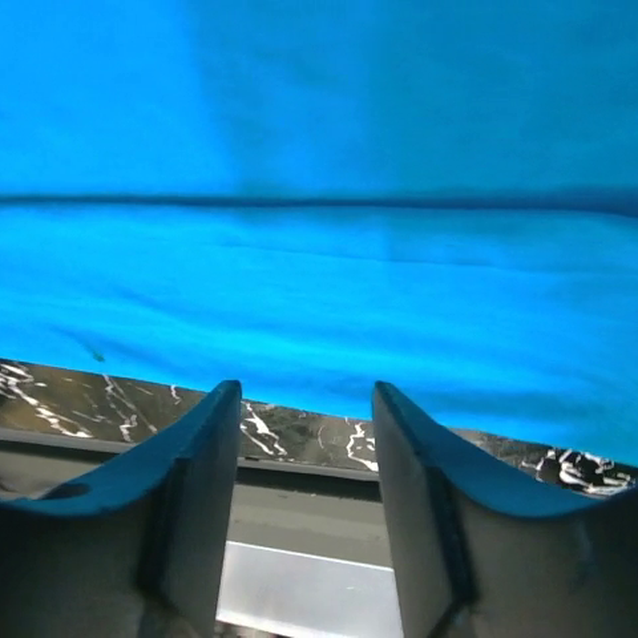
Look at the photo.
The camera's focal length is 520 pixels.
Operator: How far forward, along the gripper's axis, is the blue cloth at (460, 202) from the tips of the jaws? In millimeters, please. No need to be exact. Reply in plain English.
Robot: The remaining forward travel before the fingers are even with the blue cloth at (460, 202) is 42 millimeters.
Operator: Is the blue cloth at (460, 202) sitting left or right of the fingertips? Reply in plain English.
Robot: The blue cloth at (460, 202) lies to the gripper's right.
